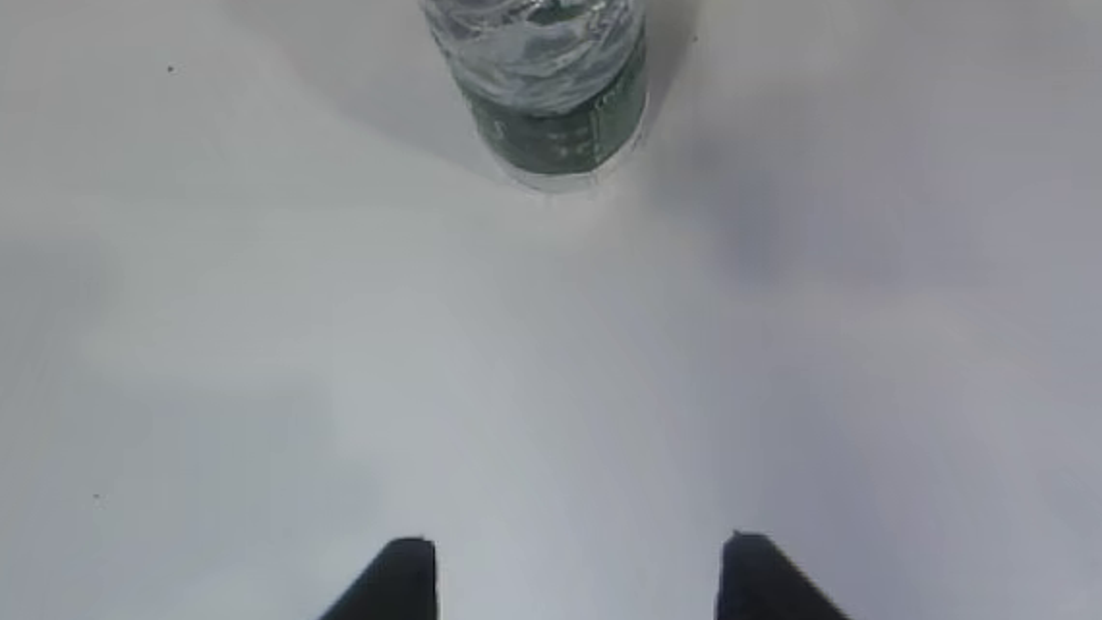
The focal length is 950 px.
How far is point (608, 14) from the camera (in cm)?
23.5
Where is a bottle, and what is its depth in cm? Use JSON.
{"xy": [532, 4], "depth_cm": 22.1}
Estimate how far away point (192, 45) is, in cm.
36.8
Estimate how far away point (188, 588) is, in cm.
33.6
